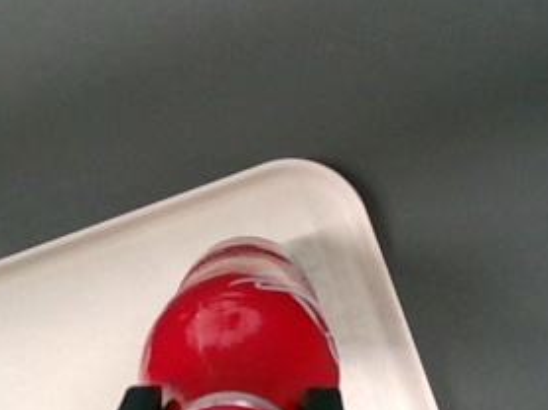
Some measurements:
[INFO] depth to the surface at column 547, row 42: 33.8 cm.
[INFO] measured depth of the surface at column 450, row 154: 33.7 cm.
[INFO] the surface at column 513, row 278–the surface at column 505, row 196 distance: 3.6 cm.
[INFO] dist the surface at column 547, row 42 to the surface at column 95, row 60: 20.7 cm.
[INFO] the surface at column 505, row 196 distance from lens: 33.4 cm.
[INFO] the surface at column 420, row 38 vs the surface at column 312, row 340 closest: The surface at column 312, row 340.
